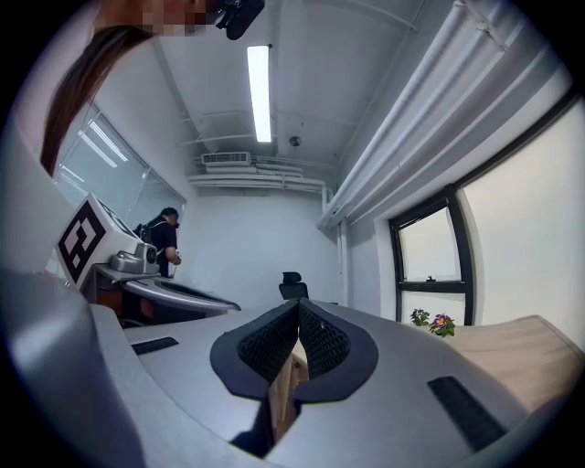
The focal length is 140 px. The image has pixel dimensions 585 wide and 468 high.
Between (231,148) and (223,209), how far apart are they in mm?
1291

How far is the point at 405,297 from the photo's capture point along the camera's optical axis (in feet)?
4.413

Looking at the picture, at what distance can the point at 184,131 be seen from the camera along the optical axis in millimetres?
1795

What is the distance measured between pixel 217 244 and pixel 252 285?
3.473 feet

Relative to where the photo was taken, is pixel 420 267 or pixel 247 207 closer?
pixel 420 267

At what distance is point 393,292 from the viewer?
1.444 m

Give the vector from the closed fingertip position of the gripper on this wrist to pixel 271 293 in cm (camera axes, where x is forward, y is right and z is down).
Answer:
(218.7, -45.4, 103.6)

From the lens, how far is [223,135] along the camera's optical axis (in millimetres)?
2081

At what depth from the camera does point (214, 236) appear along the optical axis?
249.4 centimetres

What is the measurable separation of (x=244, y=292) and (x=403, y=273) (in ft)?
8.094

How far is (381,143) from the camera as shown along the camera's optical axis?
2.677ft

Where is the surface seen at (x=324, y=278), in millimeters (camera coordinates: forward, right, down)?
(2455, 496, 854)

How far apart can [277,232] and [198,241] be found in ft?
5.325

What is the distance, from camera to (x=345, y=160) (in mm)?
2329

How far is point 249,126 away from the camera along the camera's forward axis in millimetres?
1955

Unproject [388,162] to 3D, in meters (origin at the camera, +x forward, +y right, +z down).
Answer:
(0.998, 0.778, -0.607)

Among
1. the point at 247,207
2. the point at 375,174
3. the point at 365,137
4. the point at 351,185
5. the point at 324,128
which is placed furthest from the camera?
the point at 247,207

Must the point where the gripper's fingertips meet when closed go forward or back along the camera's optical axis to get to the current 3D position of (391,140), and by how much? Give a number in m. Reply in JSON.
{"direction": "forward", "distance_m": 0.703}

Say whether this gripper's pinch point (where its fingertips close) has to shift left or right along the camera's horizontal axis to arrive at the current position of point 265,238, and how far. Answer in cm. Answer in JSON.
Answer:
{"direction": "left", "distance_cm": 61.1}

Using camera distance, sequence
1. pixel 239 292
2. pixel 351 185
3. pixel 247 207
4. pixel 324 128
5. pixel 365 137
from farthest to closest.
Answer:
pixel 247 207, pixel 239 292, pixel 324 128, pixel 365 137, pixel 351 185

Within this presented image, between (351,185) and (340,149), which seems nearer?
(351,185)

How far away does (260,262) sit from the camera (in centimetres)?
243.6

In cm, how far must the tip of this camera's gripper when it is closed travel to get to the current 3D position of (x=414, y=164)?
155.8

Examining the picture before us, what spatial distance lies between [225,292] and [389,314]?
8.483ft

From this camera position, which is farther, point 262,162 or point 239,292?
point 262,162

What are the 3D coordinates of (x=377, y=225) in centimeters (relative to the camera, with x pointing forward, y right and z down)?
(168.2, 105.8, -9.1)

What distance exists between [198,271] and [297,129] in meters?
3.120
